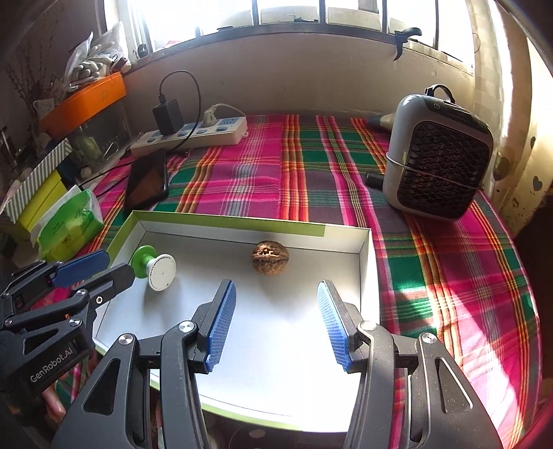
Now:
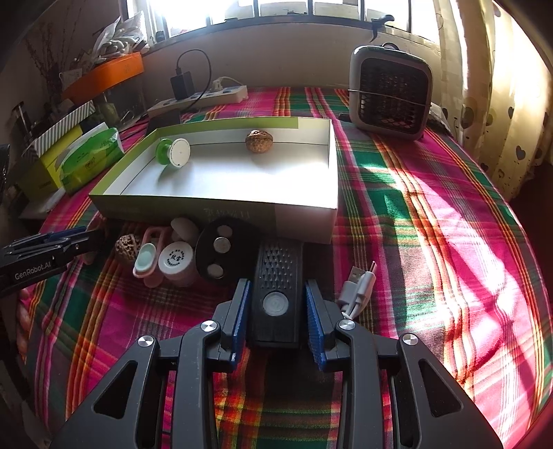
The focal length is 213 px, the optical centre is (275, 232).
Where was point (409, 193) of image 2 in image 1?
[443, 329]
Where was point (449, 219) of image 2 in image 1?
[474, 351]
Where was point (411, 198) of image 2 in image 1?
[444, 335]
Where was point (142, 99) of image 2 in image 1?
[126, 125]
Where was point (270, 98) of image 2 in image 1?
[276, 137]
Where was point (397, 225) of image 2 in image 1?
hidden
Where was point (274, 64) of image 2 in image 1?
[279, 84]
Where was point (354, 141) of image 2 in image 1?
[389, 237]
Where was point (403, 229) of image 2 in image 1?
hidden
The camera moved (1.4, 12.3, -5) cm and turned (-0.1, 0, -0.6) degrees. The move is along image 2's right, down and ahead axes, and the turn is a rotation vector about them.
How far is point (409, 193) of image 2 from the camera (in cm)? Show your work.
In image 1: (443, 329)
Lens distortion: too large to triangulate
Depth: about 17.8 cm
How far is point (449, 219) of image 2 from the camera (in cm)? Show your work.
In image 1: (474, 351)
Lens distortion: too large to triangulate
Depth: about 15.4 cm
